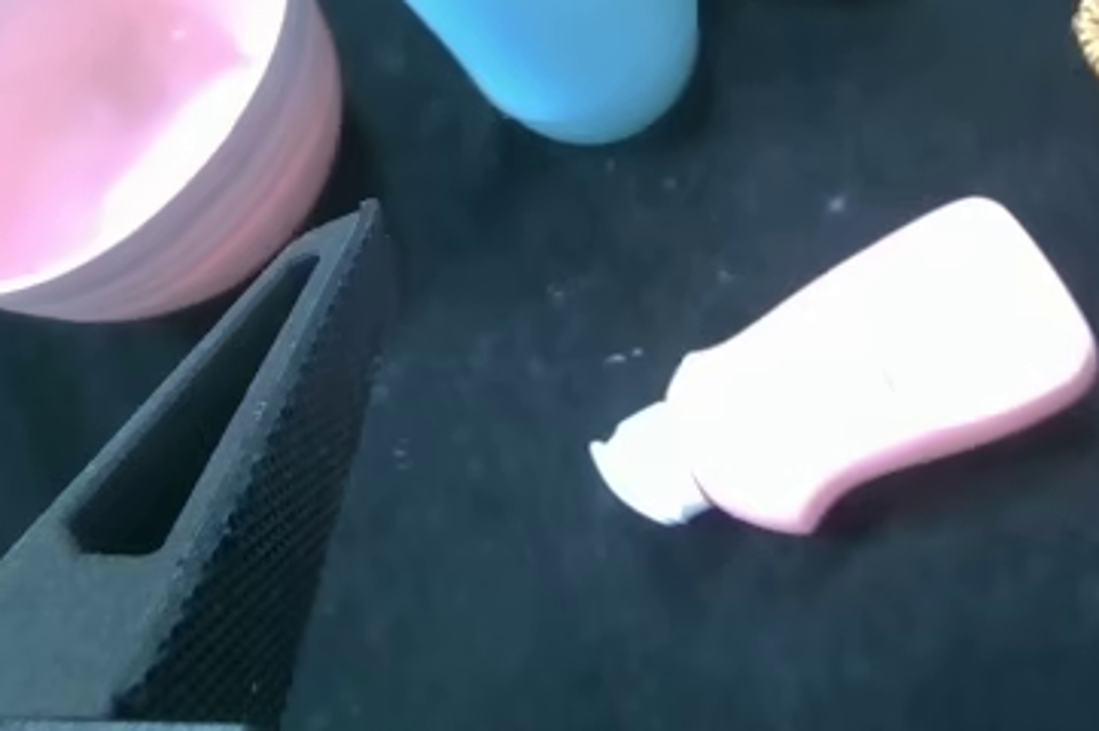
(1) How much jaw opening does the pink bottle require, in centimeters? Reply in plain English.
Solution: About 4.6 cm.
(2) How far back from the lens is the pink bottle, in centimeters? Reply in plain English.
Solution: About 22.2 cm.
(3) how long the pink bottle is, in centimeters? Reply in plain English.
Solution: Around 11.2 cm, longest side.
